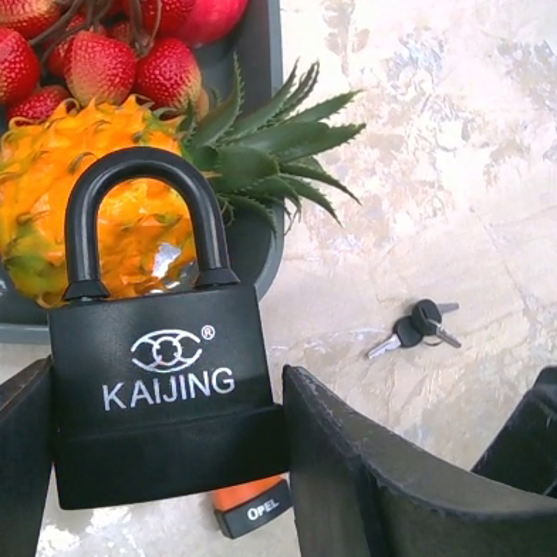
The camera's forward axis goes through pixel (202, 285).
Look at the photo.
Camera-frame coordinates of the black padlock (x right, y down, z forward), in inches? -0.3, 1.2, 5.1
